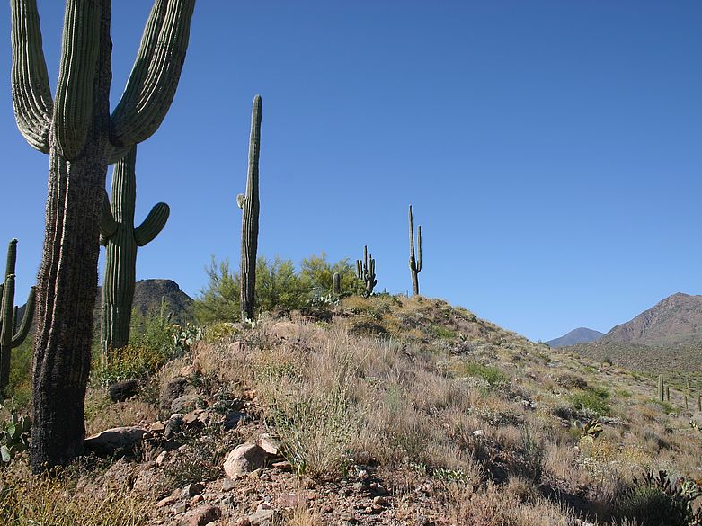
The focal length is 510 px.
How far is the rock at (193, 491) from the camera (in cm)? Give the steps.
Opposite edges: (182, 493), (204, 486)
True span ≈ 22.4 cm
Apparent span = √((204 - 182)² + (493 - 486)²) = 23 px
Distance = focal length × true span / apparent span = 510 × 22.4 / 23 = 496.7 cm
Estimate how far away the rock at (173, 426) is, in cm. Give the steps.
Opposite edges: (174, 413), (171, 437)
True span ≈ 30.7 cm
Apparent span = √((174 - 171)² + (437 - 413)²) = 24 px
Distance = focal length × true span / apparent span = 510 × 30.7 / 24 = 652.4 cm
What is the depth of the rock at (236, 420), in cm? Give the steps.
Opposite edges: (224, 419), (245, 418)
True span ≈ 27.7 cm
Apparent span = √((245 - 224)² + (419 - 418)²) = 21 px
Distance = focal length × true span / apparent span = 510 × 27.7 / 21 = 672.7 cm
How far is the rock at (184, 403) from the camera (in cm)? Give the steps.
Opposite edges: (170, 404), (198, 401)
True span ≈ 38.9 cm
Apparent span = √((198 - 170)² + (404 - 401)²) = 28 px
Distance = focal length × true span / apparent span = 510 × 38.9 / 28 = 708.5 cm
